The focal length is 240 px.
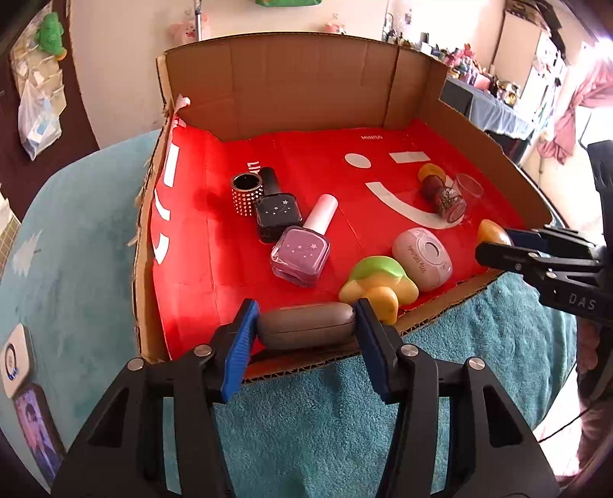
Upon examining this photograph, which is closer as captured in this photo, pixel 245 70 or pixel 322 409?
pixel 322 409

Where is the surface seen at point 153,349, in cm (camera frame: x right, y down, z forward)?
(-6.4, 4.5, 7.8)

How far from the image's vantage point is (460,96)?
2.585 feet

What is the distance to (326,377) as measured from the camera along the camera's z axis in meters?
0.13

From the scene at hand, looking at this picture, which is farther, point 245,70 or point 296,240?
point 245,70

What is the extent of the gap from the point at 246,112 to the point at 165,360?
0.866 ft

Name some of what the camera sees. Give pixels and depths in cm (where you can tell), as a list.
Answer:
- white gadget [15,356]
- flat brown case [306,330]: 9.9 cm
- pink nail polish [302,249]: 15.7 cm
- clear cup [469,185]
- ball [493,231]: 13.8 cm
- glitter bottle [447,194]: 20.1 cm

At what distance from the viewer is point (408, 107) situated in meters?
0.30

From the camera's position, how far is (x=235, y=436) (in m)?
0.10

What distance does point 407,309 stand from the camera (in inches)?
5.70

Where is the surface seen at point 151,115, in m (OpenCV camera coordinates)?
(-0.835, -0.705, 0.952)

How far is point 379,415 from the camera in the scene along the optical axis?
4.55 inches

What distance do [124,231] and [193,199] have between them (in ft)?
0.30

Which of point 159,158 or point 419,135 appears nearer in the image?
point 159,158

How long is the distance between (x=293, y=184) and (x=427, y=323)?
0.555 feet

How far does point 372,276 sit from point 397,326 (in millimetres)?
32

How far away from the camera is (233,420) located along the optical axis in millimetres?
108

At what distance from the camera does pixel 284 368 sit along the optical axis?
0.321 ft
